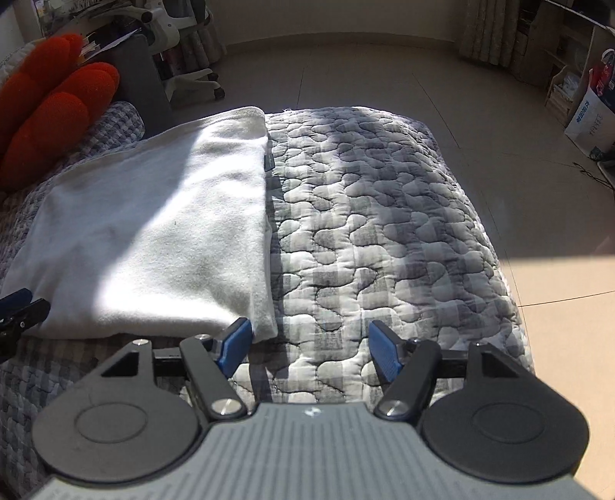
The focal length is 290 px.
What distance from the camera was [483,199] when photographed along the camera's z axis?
0.732 metres

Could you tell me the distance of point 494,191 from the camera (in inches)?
29.29

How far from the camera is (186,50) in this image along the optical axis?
1363 millimetres

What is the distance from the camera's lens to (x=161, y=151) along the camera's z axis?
27.0 centimetres

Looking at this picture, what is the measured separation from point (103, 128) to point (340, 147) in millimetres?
568

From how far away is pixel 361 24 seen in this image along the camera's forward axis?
1.472 metres

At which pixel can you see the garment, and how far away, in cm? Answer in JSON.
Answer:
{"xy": [154, 231], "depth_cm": 19.6}

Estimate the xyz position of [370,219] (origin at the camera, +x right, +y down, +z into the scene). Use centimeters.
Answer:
(4.5, -2.6, 20.8)

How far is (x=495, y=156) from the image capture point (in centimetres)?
84.1

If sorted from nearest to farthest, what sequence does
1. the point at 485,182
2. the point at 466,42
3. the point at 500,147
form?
1. the point at 485,182
2. the point at 500,147
3. the point at 466,42

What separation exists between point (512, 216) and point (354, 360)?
0.801m

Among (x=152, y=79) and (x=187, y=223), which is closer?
(x=187, y=223)

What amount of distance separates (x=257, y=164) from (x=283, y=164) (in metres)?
0.031

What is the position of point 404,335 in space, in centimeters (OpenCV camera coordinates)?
(5.5, 4.7, 15.7)

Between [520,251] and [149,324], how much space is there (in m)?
0.814

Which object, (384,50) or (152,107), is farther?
(384,50)

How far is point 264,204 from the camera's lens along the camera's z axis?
0.200m

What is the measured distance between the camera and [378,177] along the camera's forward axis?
9.12 inches

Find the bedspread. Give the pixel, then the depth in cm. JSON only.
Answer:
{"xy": [384, 215], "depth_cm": 20.7}
